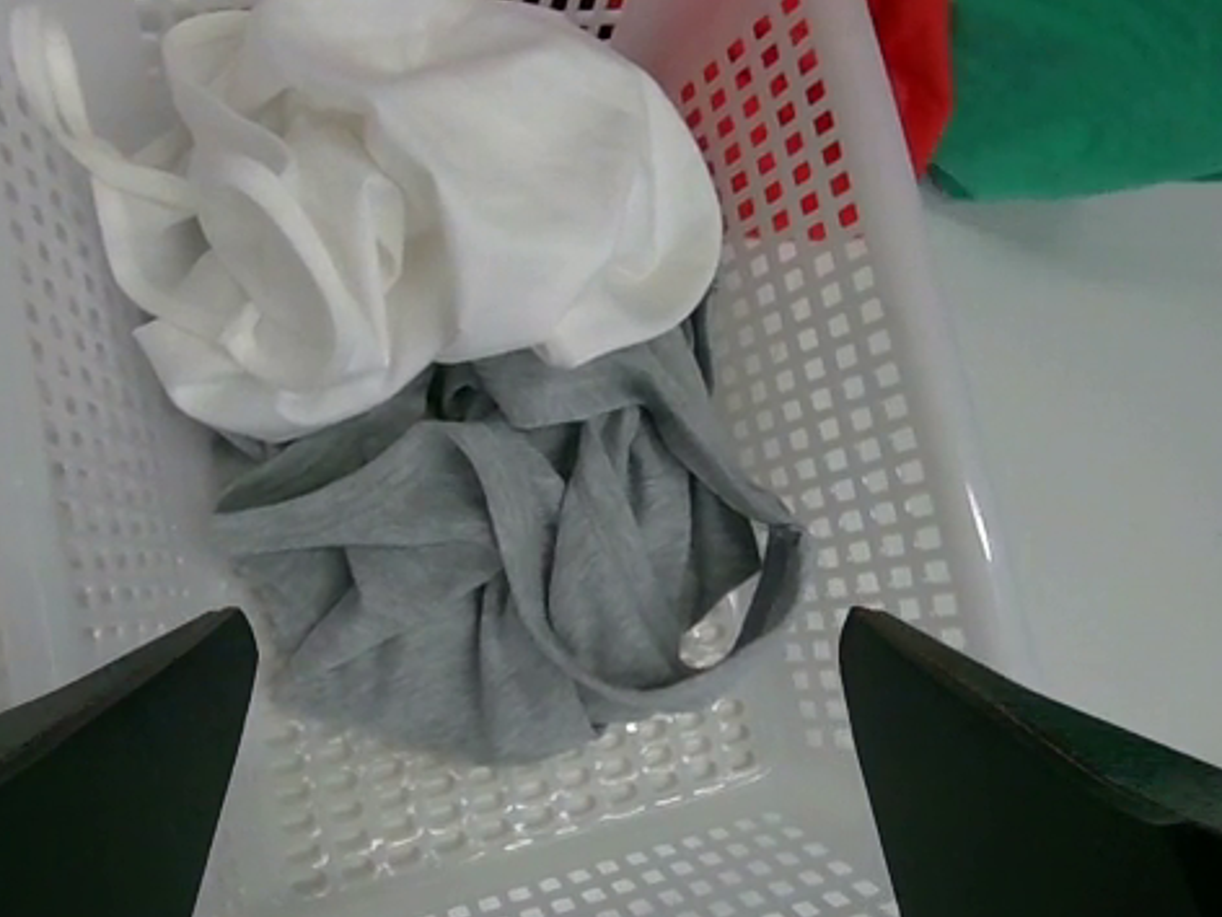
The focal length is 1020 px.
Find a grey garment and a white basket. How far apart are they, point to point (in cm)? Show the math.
Grey garment: pixel (482, 560), depth ≈ 31.6 cm
White basket: pixel (643, 915), depth ≈ 30.8 cm
Offset across the image ≈ 11.8 cm
Depth offset = 31.6 - 30.8 = 0.8 cm
Distance = √(offset across the image² + depth offset²) = √(11.8² + 0.8²) = 11.8 cm
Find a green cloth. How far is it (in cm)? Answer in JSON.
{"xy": [1161, 27], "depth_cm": 33.9}
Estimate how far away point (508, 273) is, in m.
0.256
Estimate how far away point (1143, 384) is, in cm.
45.7
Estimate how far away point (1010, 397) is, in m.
0.437
